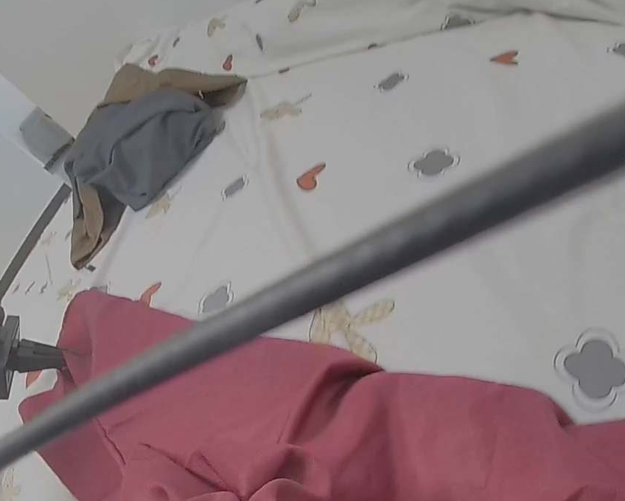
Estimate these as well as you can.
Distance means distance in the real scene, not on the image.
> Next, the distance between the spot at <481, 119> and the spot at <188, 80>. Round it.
57 cm.
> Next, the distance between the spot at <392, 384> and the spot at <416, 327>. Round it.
6 cm.
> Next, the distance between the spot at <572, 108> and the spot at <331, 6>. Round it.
47 cm.
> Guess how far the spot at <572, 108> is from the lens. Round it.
32 cm.
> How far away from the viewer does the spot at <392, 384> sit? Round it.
22 cm.
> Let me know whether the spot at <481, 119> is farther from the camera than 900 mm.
No.
